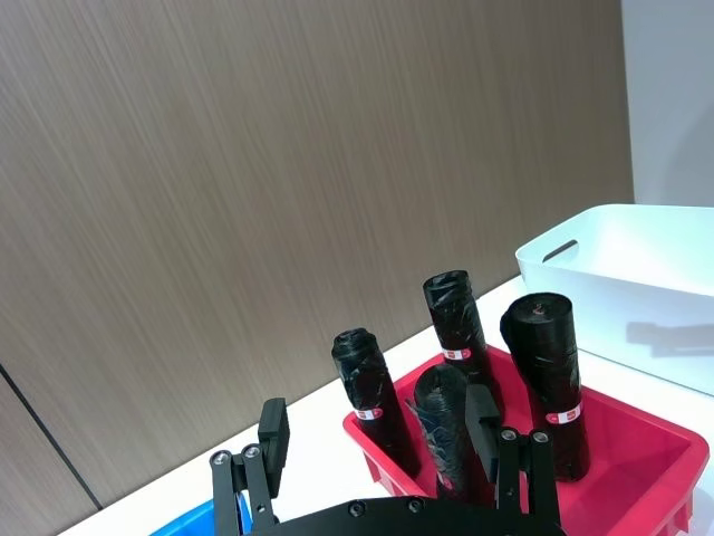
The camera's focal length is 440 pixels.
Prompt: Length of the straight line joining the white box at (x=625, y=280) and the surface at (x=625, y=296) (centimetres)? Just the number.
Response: 1.9

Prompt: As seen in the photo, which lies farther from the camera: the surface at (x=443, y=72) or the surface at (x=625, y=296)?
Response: surface at (x=443, y=72)

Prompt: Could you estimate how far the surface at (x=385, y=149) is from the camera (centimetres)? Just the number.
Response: 60.1

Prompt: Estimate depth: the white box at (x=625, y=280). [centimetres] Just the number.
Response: 42.6

